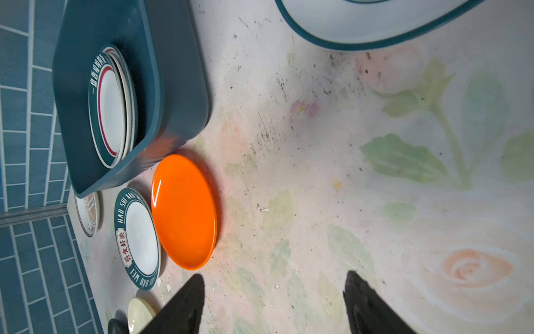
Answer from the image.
to line up with the gripper, the plastic bin at 149,28 should go in the frame to the right.
To avoid the orange plate at 184,215, the gripper should sidestep right.
The orange plate at 184,215 is the target; the vertical direction the plastic bin at 149,28 needs to travel in the image is down.
In terms of distance from the viewer, the orange plate at 184,215 is, compared with the plastic bin at 149,28, farther.
